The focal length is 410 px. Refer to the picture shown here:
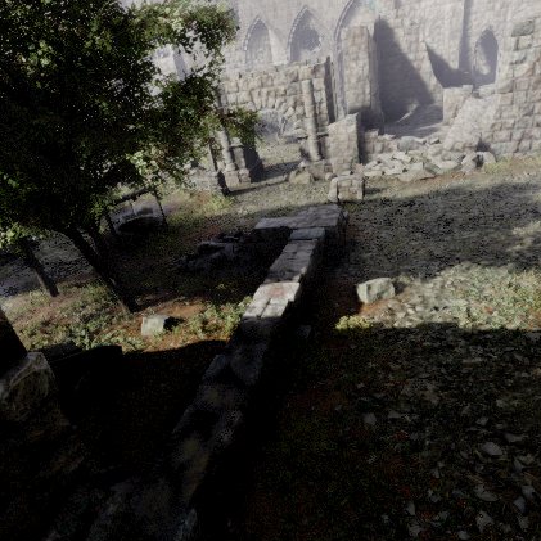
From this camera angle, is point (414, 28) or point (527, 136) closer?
point (527, 136)

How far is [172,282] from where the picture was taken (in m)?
11.9

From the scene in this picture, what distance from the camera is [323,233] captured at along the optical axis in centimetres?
1055

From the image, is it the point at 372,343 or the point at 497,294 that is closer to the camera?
the point at 372,343

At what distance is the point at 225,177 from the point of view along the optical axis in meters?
22.1

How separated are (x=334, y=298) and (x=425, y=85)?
2241cm

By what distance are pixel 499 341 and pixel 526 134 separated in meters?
13.8

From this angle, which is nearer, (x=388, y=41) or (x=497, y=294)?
(x=497, y=294)

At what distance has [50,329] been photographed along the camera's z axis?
10.8 m

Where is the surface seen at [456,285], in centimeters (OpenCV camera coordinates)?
(421, 38, 913)

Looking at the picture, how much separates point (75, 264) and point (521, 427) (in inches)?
581

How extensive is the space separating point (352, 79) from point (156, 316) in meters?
18.4

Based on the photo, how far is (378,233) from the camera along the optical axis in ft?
42.2

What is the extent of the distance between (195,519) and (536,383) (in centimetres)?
532

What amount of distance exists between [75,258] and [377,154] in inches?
547

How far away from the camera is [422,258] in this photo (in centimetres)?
1062

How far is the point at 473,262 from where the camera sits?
9939mm

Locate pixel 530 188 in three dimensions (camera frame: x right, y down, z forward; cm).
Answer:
(882, -274, 1394)

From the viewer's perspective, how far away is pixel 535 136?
1716 cm

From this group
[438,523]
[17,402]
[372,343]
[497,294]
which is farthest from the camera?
[497,294]

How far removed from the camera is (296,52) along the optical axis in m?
37.2

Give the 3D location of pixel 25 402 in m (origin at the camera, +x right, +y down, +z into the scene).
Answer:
(-1.37, 0.75, 2.29)

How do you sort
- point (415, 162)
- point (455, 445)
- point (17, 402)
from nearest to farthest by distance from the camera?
point (17, 402), point (455, 445), point (415, 162)
